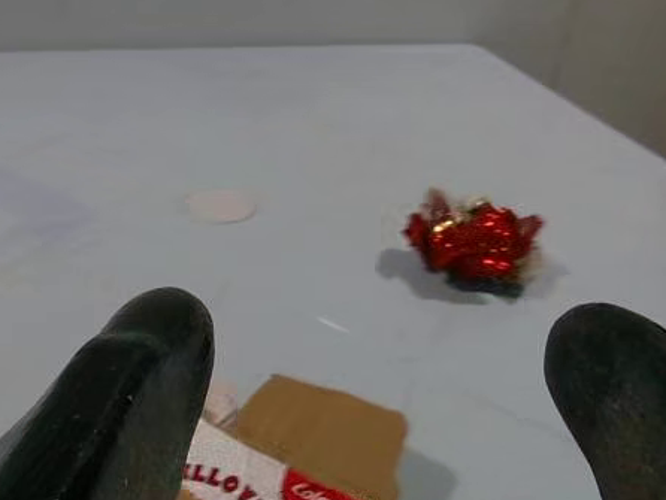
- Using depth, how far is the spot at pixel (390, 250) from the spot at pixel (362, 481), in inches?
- 7.2 in
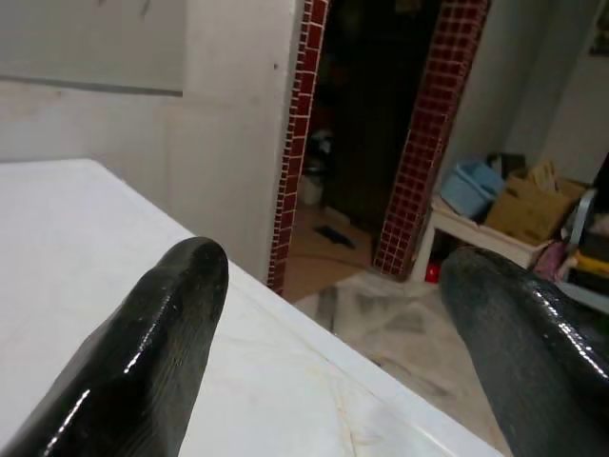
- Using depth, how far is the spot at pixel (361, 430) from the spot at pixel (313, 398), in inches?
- 1.5 in
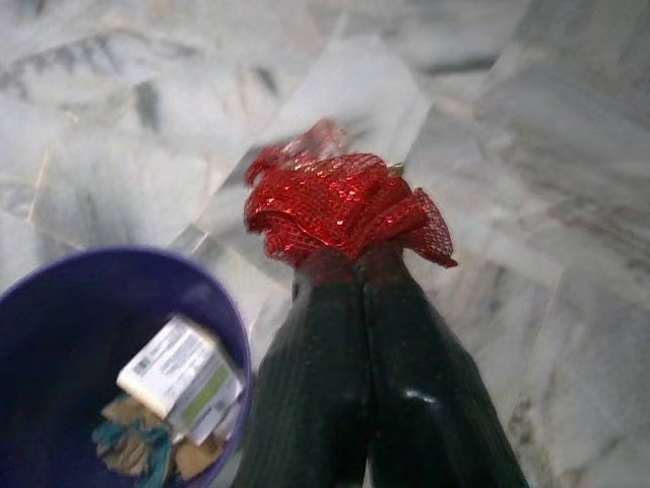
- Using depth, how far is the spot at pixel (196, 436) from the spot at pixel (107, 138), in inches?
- 26.3 in
